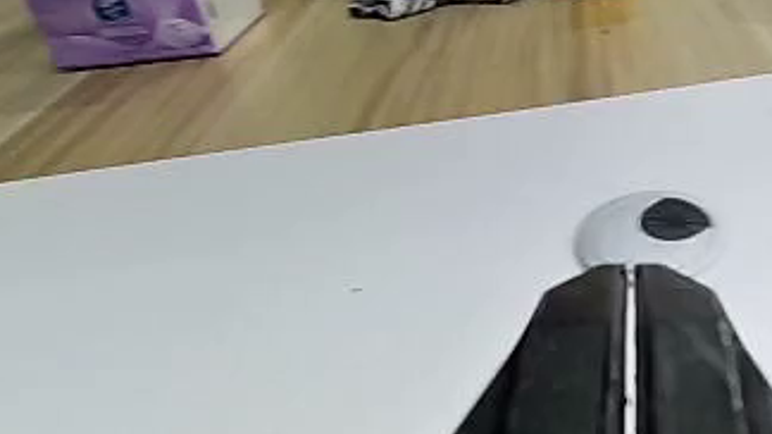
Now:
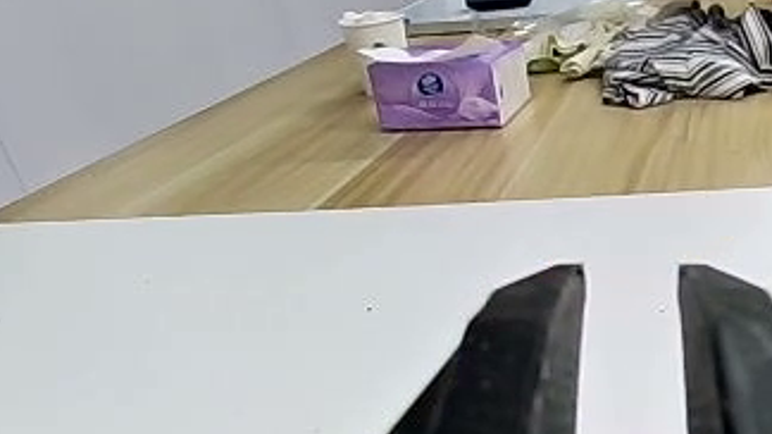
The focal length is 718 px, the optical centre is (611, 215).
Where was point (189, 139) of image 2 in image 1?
out of view
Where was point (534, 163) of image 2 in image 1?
[251, 99]
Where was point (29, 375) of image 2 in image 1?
out of view
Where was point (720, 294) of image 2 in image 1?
on the gripper
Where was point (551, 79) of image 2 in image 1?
out of view
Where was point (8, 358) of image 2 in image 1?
out of view
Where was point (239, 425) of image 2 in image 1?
out of view
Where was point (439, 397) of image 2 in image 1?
on the gripper
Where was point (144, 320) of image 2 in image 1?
out of view
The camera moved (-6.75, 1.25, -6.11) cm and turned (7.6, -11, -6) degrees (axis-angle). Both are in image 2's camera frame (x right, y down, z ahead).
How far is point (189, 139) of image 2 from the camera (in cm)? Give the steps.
In image 1: out of view, so can't triangulate
Estimated depth ≈ 70.2 cm
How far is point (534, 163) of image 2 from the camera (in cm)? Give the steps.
In image 1: (251, 99)
Lens distortion: small
With the camera's turn undone = (251, 99) rotated by (-7.6, 11, 6) degrees = (422, 173)
Disparity in x = 422 - 534 = -112 px
Pixels from centre = 422 - 611 = -189 px
Depth = (focal length · move right - pixels from centre · move ahead) / disparity = (718 · (-6.75) - (-189) · (-6.11)) / (-112) = (-4846.5 - 1154.79) / (-112) = -6001.29 / (-112) = 53.6 cm
